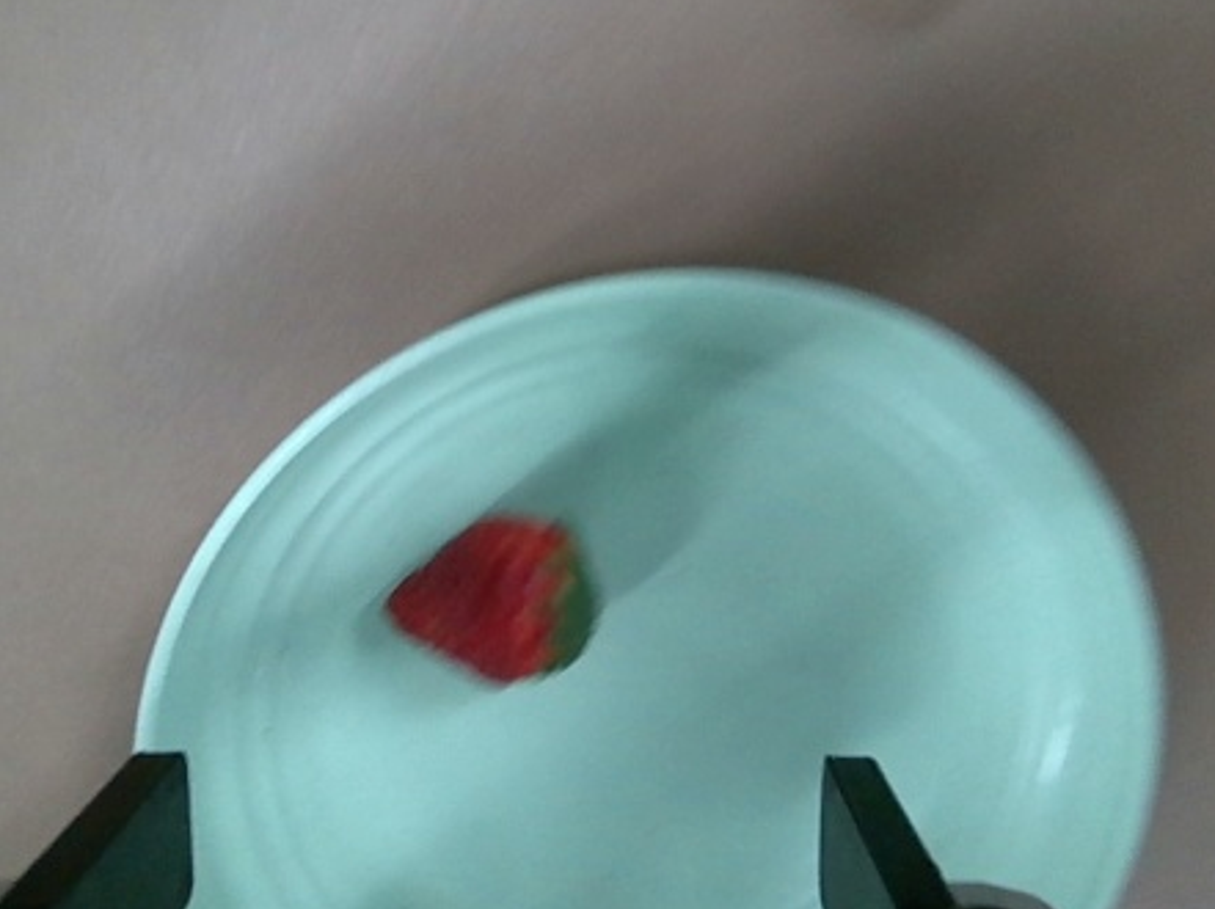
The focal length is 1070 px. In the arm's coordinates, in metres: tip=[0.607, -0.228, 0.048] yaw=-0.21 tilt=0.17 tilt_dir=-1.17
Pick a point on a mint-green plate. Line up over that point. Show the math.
Mint-green plate: pixel (852, 544)
Going straight down, the gripper lands at: (503, 693)
Gap right in the image ≈ 0.073 m
Gap up in the image ≈ 0.014 m
Image right, in the arm's axes = (cos(yaw), sin(yaw)) = (cos(-0.21), sin(-0.21)) = (0.978, -0.208)
Image up, in the arm's axes = (-sin(yaw), cos(yaw)) = (0.208, 0.978)
Move = gap right · image right + gap up · image up = 0.073 · (0.978, -0.208) + 0.014 · (0.208, 0.978) = (0.074, -0.001) m
Goal = tip + move = (0.607, -0.228) + (0.074, -0.001) = (0.681, -0.229) m
Distance to move = √(0.074² + (-0.001)²) = 0.074 m
Lined up already (within 0.02 m)? 0.074 ≥ 0.02, so no
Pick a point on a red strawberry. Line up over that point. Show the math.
Red strawberry: pixel (502, 599)
Going straight down, the gripper lands at: (503, 693)
Gap right in the image ≈ 0.000 m
Gap up in the image ≈ 0.017 m
Image right, in the arm's axes = (cos(yaw), sin(yaw)) = (cos(-0.21), sin(-0.21)) = (0.978, -0.208)
Image up, in the arm's axes = (-sin(yaw), cos(yaw)) = (0.208, 0.978)
Move = gap right · image right + gap up · image up = 0.000 · (0.978, -0.208) + 0.017 · (0.208, 0.978) = (0.004, 0.017) m
Goal = tip + move = (0.607, -0.228) + (0.004, 0.017) = (0.611, -0.211) m
Distance to move = √(0.004² + 0.017²) = 0.017 m
Lined up already (within 0.02 m)? 0.017 < 0.02, so yes
